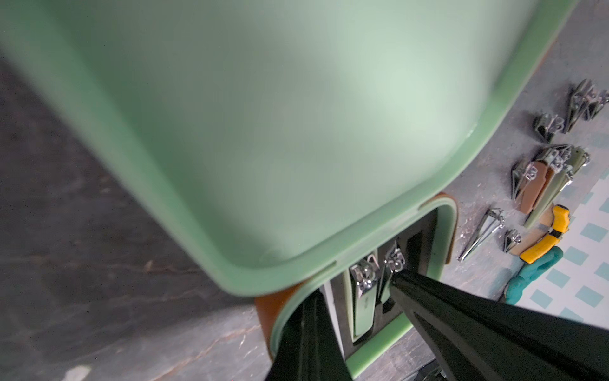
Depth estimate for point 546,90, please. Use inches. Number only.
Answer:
5.8
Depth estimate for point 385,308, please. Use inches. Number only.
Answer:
5.3
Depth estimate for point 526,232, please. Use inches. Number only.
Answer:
12.0
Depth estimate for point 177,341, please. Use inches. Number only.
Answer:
3.2
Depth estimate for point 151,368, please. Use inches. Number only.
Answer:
3.2
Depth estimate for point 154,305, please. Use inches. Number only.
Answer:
2.8
